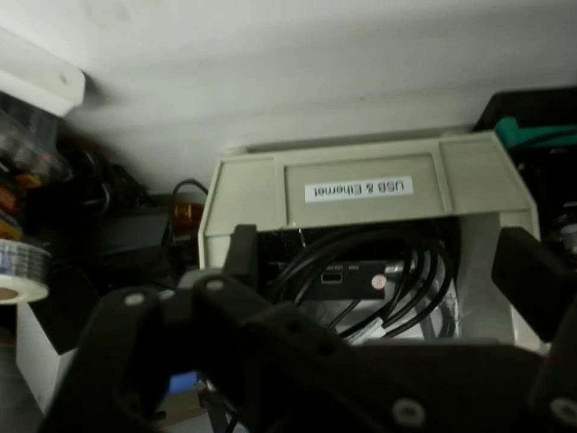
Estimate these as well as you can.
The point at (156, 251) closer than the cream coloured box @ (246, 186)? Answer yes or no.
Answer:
no
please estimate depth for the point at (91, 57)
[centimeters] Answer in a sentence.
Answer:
Along the camera's viewing axis, the point at (91, 57) is 25.5 centimeters out.
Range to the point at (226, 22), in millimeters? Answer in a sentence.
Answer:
The range from the camera to the point at (226, 22) is 240 millimeters.
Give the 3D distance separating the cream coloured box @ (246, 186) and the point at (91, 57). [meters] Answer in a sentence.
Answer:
The distance separating the cream coloured box @ (246, 186) and the point at (91, 57) is roughly 0.116 meters.
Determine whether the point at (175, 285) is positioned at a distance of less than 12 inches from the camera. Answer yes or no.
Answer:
no
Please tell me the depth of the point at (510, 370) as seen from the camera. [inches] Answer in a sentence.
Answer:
In this image, the depth of the point at (510, 370) is roughly 3.4 inches.
